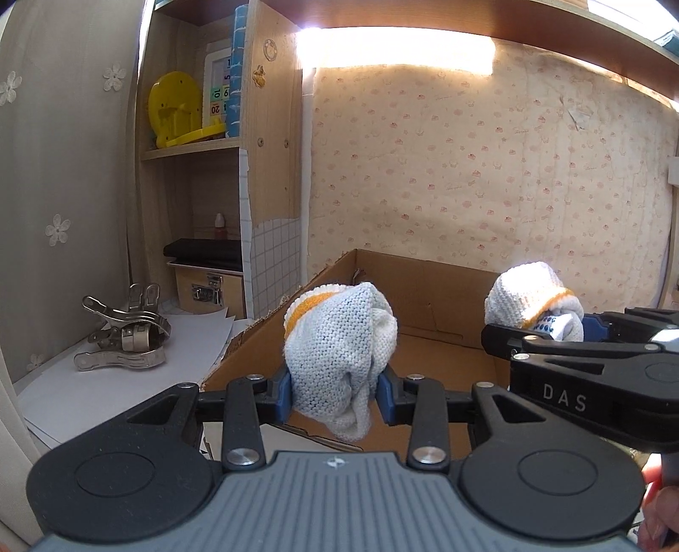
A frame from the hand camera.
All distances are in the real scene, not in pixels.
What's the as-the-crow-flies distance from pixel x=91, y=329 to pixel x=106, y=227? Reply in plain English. roughly 5.8 inches
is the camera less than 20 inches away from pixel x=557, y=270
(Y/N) Y
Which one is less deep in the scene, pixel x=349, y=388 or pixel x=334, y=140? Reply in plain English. Pixel x=349, y=388 is closer.
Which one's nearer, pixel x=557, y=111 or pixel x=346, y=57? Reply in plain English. pixel x=557, y=111
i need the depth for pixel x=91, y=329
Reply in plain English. That's 13.7 inches.
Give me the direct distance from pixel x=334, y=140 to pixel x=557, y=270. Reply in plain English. Best guess: 14.0 inches.
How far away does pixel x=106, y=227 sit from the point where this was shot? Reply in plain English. Depth: 13.1 inches.
